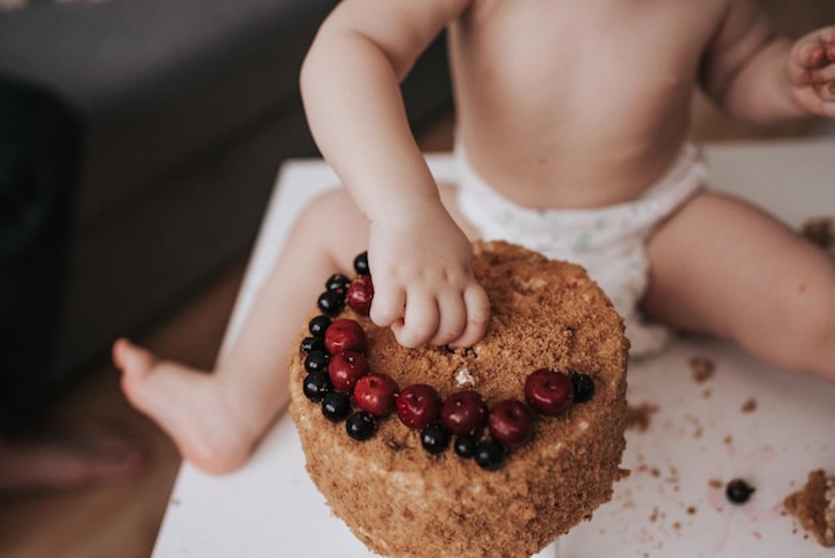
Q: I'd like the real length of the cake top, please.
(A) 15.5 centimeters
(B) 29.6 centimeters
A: A
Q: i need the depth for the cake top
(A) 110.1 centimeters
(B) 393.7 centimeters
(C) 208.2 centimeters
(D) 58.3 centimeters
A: D
